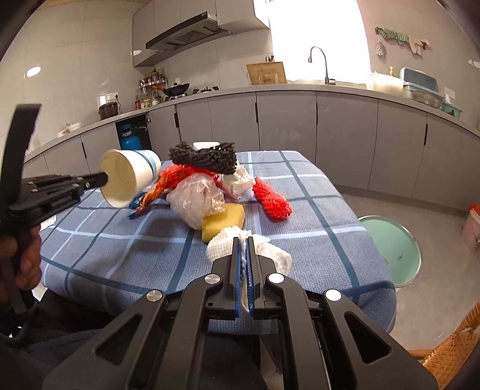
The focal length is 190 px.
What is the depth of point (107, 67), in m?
1.391
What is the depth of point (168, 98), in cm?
176.3
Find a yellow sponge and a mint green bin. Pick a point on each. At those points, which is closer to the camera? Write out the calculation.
Yellow sponge: pixel (234, 214), depth ≈ 26.8 cm
Mint green bin: pixel (395, 244), depth ≈ 36.5 cm
Compare the depths: 26.8 < 36.5
Closer: yellow sponge
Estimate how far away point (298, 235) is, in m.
0.254
